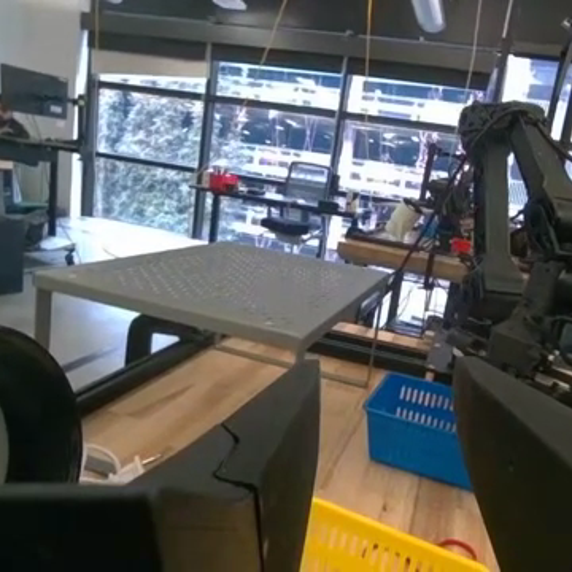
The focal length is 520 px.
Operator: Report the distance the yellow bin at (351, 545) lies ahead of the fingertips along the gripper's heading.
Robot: 15.2 cm
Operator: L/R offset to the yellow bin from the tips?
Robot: 0.7 cm to the left
